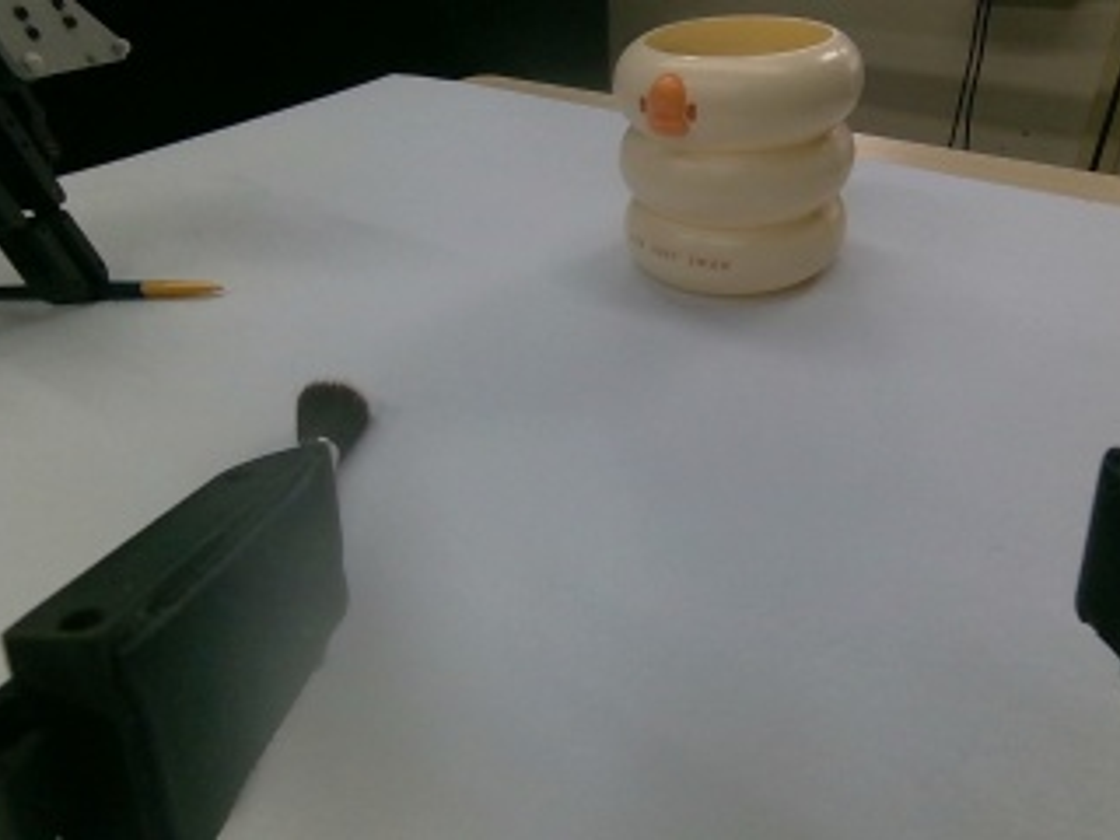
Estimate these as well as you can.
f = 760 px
Question: How far should the jaws open to grab the black makeup brush @ [334, 414]? Give it in mm.
Answer: 23 millimetres

